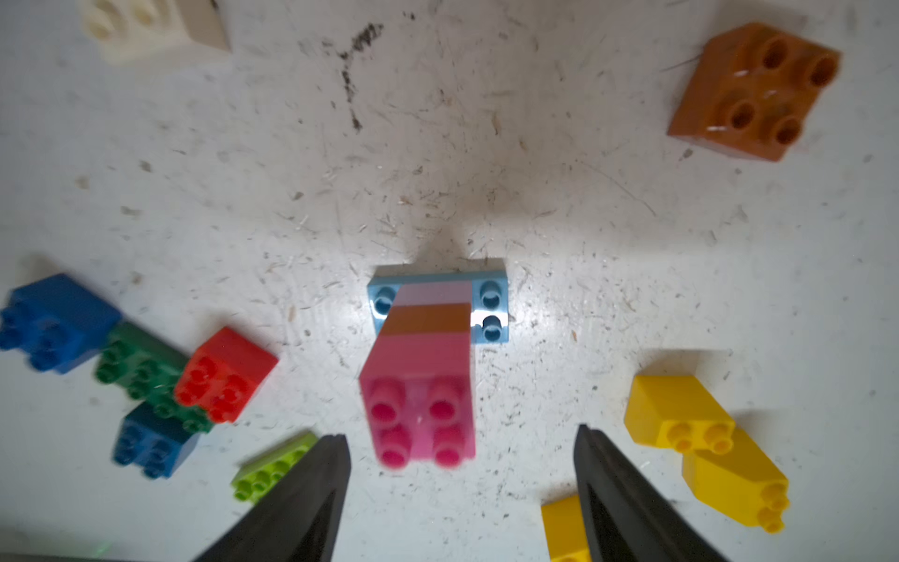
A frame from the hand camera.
1. If this shot were printed on clear film and looked at from the front, would the yellow brick at pixel column 675, row 418 appear on the left or right of the blue brick at pixel column 154, row 443?
right
2. When pixel columns are numbered from the right, which object has the smaller column index, the yellow brick at pixel column 675, row 418 or the pink brick at pixel column 416, row 371?
the yellow brick
3. Which side edge of the image, left or right, would the blue brick at pixel column 154, row 443 reach if pushed sideways along the longest route out?
right
